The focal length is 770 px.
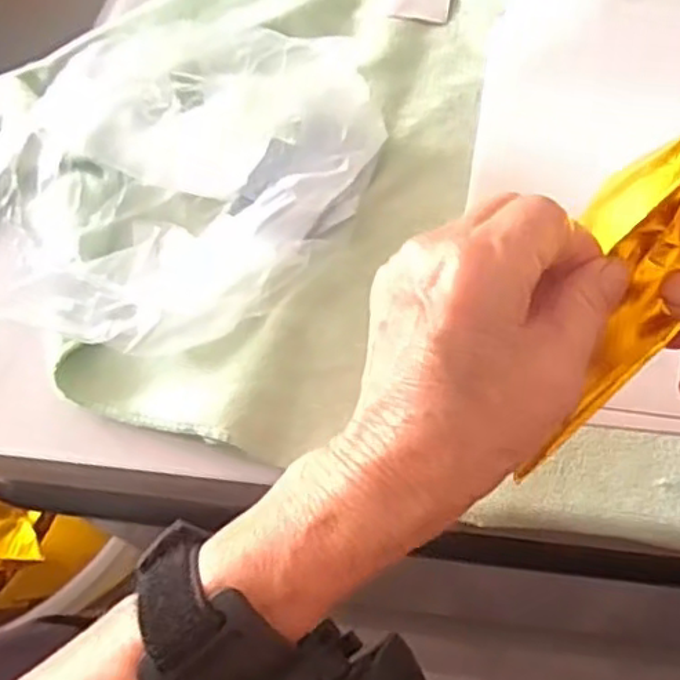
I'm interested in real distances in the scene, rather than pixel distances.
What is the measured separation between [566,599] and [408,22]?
3.328 ft

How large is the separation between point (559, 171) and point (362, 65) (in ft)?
0.45

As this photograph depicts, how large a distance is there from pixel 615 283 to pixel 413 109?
216mm

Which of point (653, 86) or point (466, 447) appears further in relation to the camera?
point (653, 86)

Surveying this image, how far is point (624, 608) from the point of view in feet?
3.77

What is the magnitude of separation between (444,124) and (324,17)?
4.54 inches

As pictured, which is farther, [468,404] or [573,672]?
[573,672]

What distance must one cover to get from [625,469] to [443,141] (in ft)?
0.67

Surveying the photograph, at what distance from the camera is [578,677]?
116.8cm

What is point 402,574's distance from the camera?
4.239 ft

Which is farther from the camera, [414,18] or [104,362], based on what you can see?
[414,18]

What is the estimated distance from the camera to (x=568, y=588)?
3.960 ft

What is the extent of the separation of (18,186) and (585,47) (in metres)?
0.30

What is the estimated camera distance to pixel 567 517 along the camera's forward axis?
1.009ft

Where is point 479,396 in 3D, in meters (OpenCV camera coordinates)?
(0.041, 0.016, 0.218)

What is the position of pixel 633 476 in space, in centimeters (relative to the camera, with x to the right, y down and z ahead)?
(12.4, 5.8, 30.7)

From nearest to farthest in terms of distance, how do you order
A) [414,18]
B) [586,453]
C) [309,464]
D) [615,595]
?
[309,464] < [586,453] < [414,18] < [615,595]

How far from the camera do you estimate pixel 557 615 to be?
3.958 ft

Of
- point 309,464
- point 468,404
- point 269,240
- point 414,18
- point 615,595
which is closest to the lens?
point 468,404

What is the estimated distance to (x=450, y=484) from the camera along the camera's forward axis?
0.22 metres

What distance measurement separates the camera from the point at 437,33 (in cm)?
45.8

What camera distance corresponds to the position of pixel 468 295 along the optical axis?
0.21m

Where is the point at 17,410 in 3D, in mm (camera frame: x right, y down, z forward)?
(-150, 34, 394)
